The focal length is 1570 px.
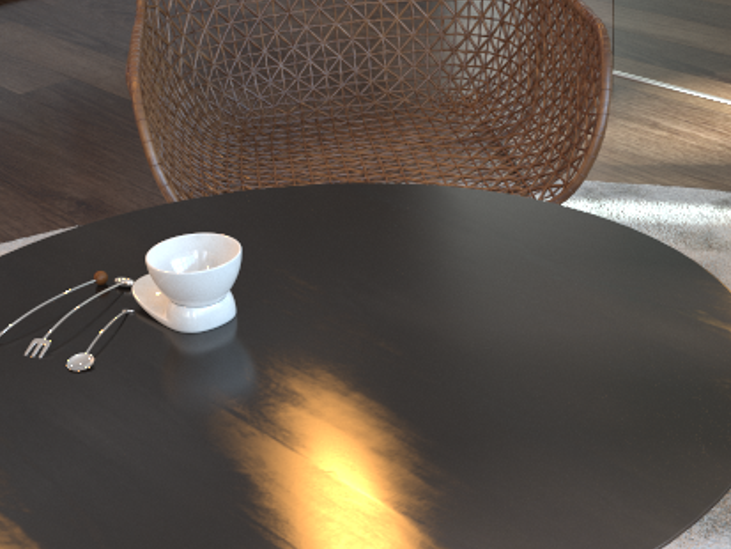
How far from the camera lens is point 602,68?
7.57 feet

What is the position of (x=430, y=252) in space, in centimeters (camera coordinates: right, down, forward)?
(7, -2, 160)

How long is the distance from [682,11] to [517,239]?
1.85 metres

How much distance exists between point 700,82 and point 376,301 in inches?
79.1

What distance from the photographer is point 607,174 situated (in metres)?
3.00

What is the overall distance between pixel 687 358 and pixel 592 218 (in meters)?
0.31

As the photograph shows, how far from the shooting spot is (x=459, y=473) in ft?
4.00

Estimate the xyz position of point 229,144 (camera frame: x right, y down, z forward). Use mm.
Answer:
(-237, -224, 2720)

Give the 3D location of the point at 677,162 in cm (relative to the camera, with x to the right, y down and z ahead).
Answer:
(59, -21, 303)

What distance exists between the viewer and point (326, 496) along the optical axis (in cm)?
120

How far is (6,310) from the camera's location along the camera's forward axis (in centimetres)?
154

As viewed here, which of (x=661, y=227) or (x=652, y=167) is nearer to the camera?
(x=661, y=227)

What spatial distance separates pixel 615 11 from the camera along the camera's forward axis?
3470mm

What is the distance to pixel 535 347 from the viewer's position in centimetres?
140

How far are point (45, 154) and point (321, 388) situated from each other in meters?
2.11

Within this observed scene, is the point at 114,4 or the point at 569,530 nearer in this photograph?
the point at 569,530

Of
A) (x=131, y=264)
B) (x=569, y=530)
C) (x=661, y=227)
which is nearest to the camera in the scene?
(x=569, y=530)

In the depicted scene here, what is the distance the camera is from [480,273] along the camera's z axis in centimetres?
154

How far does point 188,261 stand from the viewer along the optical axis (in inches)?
59.6

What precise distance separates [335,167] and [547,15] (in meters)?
0.43

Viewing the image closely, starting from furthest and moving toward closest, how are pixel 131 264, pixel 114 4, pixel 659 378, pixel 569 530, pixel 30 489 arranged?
pixel 114 4 > pixel 131 264 > pixel 659 378 > pixel 30 489 > pixel 569 530

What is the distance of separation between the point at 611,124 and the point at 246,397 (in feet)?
6.64

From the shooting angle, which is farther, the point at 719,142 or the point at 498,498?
the point at 719,142
